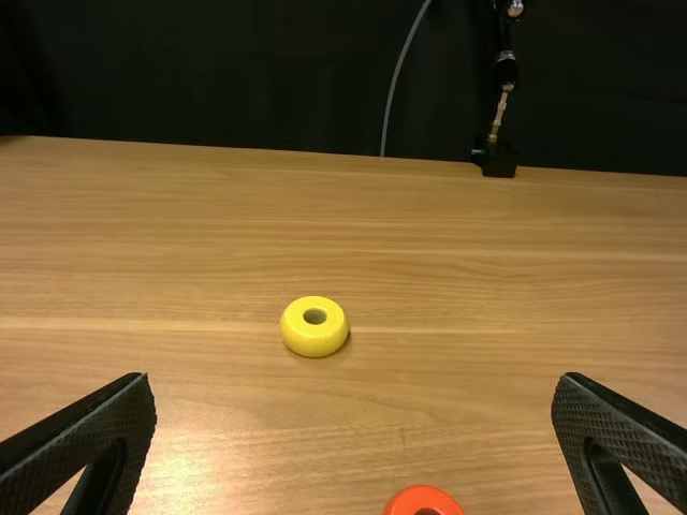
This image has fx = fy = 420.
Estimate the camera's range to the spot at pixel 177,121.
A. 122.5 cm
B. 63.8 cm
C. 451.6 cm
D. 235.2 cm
B
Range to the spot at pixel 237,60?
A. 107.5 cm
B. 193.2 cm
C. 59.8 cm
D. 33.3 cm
C
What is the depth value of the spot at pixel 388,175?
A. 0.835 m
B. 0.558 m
B
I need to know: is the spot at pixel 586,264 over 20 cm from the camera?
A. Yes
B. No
A
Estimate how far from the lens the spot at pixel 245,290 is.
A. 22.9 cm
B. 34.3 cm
B
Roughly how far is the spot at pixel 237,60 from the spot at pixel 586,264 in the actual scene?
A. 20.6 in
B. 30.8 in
A
